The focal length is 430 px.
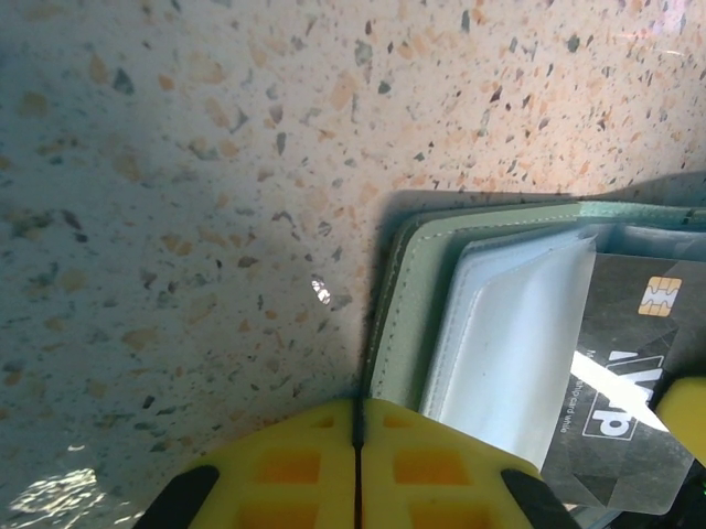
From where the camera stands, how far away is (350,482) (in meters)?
0.059

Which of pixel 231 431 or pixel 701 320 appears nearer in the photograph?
pixel 231 431

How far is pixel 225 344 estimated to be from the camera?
0.229ft

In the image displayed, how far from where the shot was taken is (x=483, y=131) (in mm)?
83

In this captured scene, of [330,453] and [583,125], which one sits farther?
[583,125]

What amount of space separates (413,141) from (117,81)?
0.045 m

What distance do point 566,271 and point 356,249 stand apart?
0.196ft

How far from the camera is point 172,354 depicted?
0.065m

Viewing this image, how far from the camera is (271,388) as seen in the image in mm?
79

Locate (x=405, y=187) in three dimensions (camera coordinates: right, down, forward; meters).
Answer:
(0.009, -0.014, 0.078)

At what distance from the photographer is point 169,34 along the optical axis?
0.163 ft

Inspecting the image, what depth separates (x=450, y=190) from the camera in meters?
0.084

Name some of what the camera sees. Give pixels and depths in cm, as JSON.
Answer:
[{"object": "card holder", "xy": [403, 298], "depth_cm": 8.4}, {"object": "credit card", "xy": [629, 363], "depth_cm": 11.9}]

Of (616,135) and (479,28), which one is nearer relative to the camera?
(479,28)

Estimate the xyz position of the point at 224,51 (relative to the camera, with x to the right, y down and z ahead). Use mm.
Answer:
(-16, -27, 54)

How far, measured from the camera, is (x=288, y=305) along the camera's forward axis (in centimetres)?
7.4
